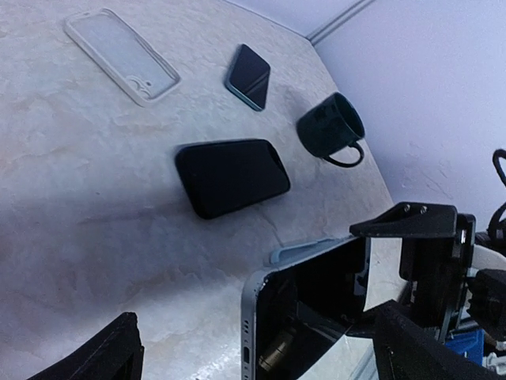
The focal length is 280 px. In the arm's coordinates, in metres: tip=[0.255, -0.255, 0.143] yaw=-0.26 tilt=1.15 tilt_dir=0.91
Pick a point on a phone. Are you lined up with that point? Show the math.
Phone: pixel (227, 176)
Going straight down, the gripper lands at: (252, 329)
Offset right in the picture: about 0.069 m (as if seen from straight overhead; perspective puts the point's pixel left of the landing spot)
Offset up in the picture: about 0.160 m
Picture right, in the arm's axes = (cos(yaw), sin(yaw)) = (cos(-0.26), sin(-0.26)) = (0.966, -0.257)
Picture up, in the arm's axes = (-sin(yaw), cos(yaw)) = (0.257, 0.966)
Move = offset right * picture right + offset up * picture up = 0.069 * (0.966, -0.257) + 0.160 * (0.257, 0.966) = (0.108, 0.137) m
New position = tip + move = (0.255, -0.255) + (0.108, 0.137) = (0.363, -0.118) m
Distance to move = sqrt(0.108^2 + 0.137^2) = 0.174 m
Lined up (within 0.02 m)? 0.174 >= 0.02, so no
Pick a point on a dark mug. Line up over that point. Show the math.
Dark mug: pixel (330, 127)
Going straight down, the gripper lands at: (252, 329)
Offset right in the picture: about 0.219 m
Offset up in the picture: about 0.289 m
Picture right, in the arm's axes = (cos(yaw), sin(yaw)) = (cos(-0.26), sin(-0.26)) = (0.966, -0.257)
Picture up, in the arm's axes = (-sin(yaw), cos(yaw)) = (0.257, 0.966)
Move = offset right * picture right + offset up * picture up = 0.219 * (0.966, -0.257) + 0.289 * (0.257, 0.966) = (0.286, 0.223) m
New position = tip + move = (0.255, -0.255) + (0.286, 0.223) = (0.541, -0.032) m
Distance to move = sqrt(0.286^2 + 0.223^2) = 0.363 m
Already lined up (within 0.02 m)? 0.363 >= 0.02, so no
